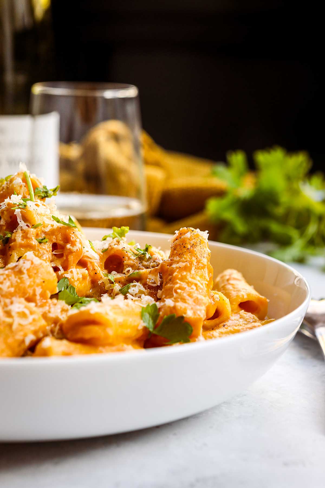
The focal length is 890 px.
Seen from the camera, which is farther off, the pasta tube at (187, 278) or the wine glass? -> The wine glass.
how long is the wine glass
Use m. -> 0.099 m.
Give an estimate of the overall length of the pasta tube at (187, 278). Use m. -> 0.046 m.
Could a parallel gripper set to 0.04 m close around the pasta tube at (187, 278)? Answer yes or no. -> Yes.
